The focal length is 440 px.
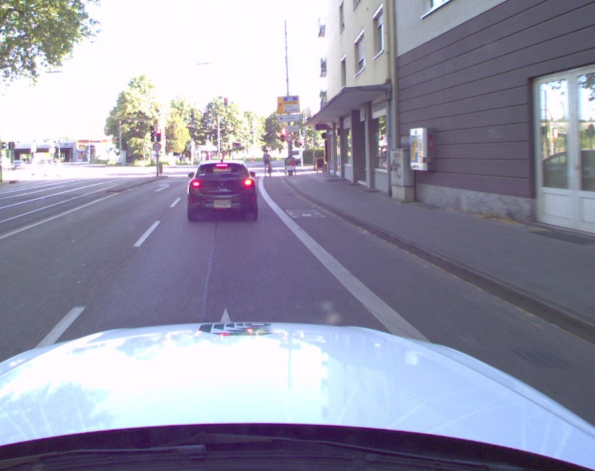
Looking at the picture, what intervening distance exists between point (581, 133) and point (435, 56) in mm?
4302

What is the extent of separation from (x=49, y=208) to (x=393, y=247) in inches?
415

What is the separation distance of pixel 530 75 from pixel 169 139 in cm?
7089

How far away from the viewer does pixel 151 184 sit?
23.5 m

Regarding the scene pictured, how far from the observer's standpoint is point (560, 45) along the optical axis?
705 centimetres

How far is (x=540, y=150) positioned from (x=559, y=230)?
1.35 m

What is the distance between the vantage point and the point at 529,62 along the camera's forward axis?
7.66 metres

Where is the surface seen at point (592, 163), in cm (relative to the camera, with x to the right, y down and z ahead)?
(423, -110, 710)

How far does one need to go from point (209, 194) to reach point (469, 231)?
520 centimetres

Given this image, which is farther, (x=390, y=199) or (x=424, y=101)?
(x=390, y=199)

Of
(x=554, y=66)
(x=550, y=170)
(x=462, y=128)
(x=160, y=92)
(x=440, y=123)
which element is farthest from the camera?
(x=160, y=92)

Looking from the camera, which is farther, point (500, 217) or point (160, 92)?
point (160, 92)

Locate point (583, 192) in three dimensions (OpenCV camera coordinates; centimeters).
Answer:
(416, -71, 729)

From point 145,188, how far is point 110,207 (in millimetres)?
7753

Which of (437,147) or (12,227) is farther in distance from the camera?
(437,147)

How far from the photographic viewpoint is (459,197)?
33.6 ft

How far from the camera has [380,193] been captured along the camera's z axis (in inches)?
577

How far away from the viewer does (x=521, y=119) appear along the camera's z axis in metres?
8.09

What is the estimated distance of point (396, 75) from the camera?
12561 millimetres

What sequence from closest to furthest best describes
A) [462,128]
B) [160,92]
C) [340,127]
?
[462,128] < [340,127] < [160,92]

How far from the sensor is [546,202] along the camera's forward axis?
8.01m

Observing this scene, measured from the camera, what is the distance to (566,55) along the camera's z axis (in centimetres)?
697

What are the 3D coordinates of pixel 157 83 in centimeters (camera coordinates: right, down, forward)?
(-2333, -2456, 6738)
